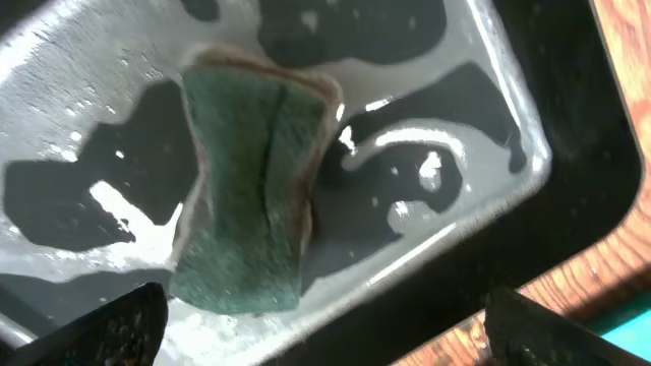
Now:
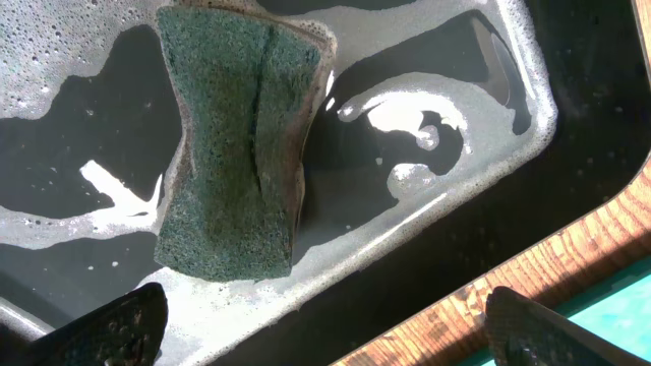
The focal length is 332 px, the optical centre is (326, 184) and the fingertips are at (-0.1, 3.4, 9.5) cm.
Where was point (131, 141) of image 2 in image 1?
[152, 180]
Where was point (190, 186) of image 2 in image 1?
[206, 225]
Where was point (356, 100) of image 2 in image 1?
[361, 143]
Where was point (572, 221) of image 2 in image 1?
[572, 254]
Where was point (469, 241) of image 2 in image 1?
[469, 276]
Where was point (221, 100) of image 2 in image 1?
[236, 149]
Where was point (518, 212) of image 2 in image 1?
[516, 249]
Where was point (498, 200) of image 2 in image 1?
[498, 236]
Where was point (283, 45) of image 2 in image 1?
[293, 101]
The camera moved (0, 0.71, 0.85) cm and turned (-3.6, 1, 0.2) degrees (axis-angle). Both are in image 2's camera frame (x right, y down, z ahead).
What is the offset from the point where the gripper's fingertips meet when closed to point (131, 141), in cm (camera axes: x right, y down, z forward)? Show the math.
Same point in image 1: (152, 180)
Lens distortion: small
With the camera's turn undone = (152, 180) rotated by (3.6, -1, -0.2) degrees = (144, 160)
Parallax in y = 160 − 141 = 19 px
Pixels from centre = 160 − 184 = -24 px
Depth = (focal length × move down − pixels from centre × move ahead) ÷ parallax = (332 × 0.71 − (-24) × 0.85) ÷ 19 = (235.72 − (-20.4)) ÷ 19 = 256.12 ÷ 19 = 13.5 cm
Right of the camera = (x − centre x) × depth ÷ focal length = (131 − 326) × 13.5 ÷ 332 = -7.9 cm
Down from the camera = (y − centre y) × depth ÷ focal length = (141 − 184) × 13.5 ÷ 332 = -1.7 cm
Offset = (right, down, depth) − fingertips = (-7.9, -1.7, 13.5) − (-0.1, 3.4, 9.5) = (-7.8, -5.1, 4.0) cm
Between the fingers? no
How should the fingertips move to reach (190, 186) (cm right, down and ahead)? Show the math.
Same point in image 1: (206, 225)
Lens distortion: small
With the camera's turn undone = (206, 225) rotated by (3.6, -1, -0.2) degrees = (200, 205)
Parallax in y = 205 − 186 = 19 px
Pixels from centre = 205 − 184 = 21 px
Depth = (focal length × move down − pixels from centre × move ahead) ÷ parallax = (332 × 0.71 − 21 × 0.85) ÷ 19 = (235.72 − 17.85) ÷ 19 = 217.87 ÷ 19 = 11.5 cm
Right of the camera = (x − centre x) × depth ÷ focal length = (190 − 326) × 11.5 ÷ 332 = -4.7 cm
Down from the camera = (y − centre y) × depth ÷ focal length = (186 − 184) × 11.5 ÷ 332 = 0.1 cm
Offset = (right, down, depth) − fingertips = (-4.7, 0.1, 11.5) − (-0.1, 3.4, 9.5) = (-4.6, -3.3, 2.0) cm
Between the fingers? no
